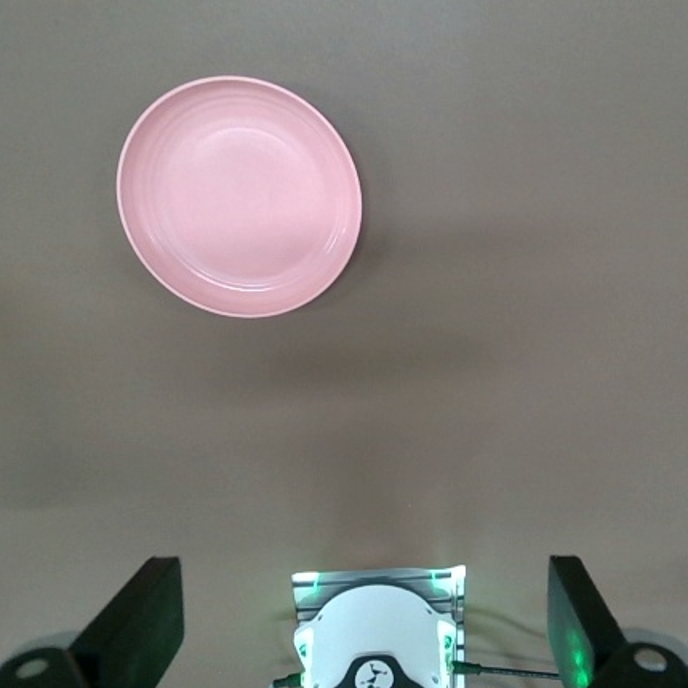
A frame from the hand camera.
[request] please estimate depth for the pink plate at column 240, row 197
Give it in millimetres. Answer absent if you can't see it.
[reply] 528 millimetres
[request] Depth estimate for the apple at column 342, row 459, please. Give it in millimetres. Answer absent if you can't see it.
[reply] absent
